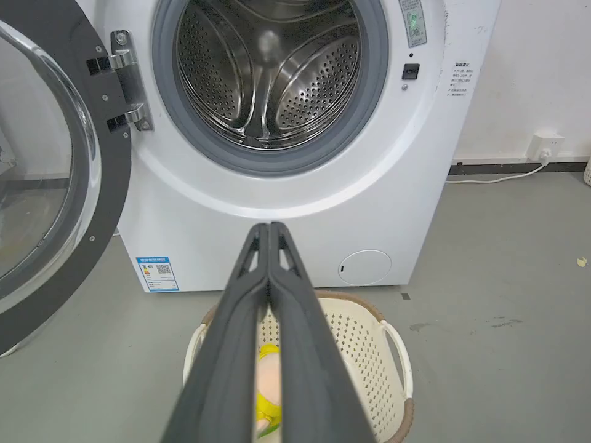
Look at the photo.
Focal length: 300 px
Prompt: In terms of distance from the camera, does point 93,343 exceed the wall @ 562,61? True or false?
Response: False

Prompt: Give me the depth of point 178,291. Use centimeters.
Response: I'd estimate 66.8 cm.

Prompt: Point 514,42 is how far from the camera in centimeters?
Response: Approximately 88.4 cm.

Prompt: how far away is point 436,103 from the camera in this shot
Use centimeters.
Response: Around 44.9 cm.

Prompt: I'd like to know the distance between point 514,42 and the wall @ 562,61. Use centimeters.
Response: About 19.2 cm apart.

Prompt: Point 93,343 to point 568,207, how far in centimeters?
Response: Around 140.8 cm.

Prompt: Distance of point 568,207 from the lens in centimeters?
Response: Looks like 99.6 cm.

